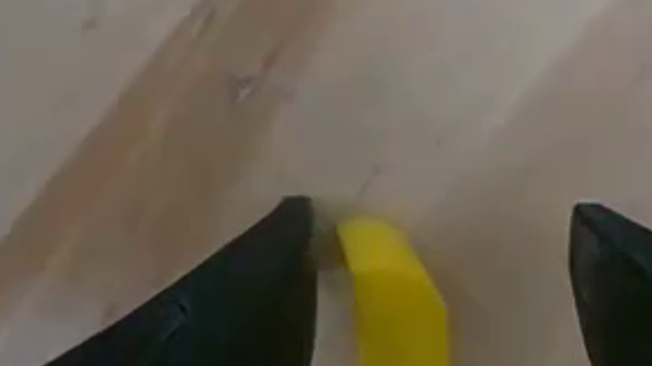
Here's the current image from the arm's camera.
Q1. Could you estimate how far point (171,308) is from the camera?
a. 7 centimetres b. 12 centimetres c. 21 centimetres d. 4 centimetres
A1. a

Q2. How much distance lies between point (171,308) and point (353,1), point to point?
a. 13 centimetres b. 7 centimetres
A2. b

Q3. Taking depth into account, what's the distance between point (239,30) and point (319,123)?
a. 4 centimetres b. 2 centimetres c. 7 centimetres d. 14 centimetres
A3. b

Q4. distance from camera to point (239,30)?
a. 6 centimetres b. 13 centimetres c. 28 centimetres d. 3 centimetres
A4. b

Q5. Depth estimate for point (353,1), please.
a. 12 centimetres b. 4 centimetres c. 2 centimetres d. 7 centimetres
A5. a

Q6. what depth is point (319,123) at
a. 25 centimetres b. 13 centimetres
A6. b

